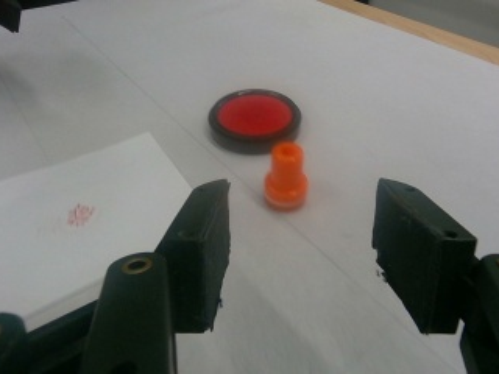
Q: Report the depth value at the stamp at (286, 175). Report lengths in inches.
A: Approximately 7.3in.
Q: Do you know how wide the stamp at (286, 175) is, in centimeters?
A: Approximately 2.2cm.
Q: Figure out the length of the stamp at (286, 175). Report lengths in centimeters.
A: Approximately 3.9cm.
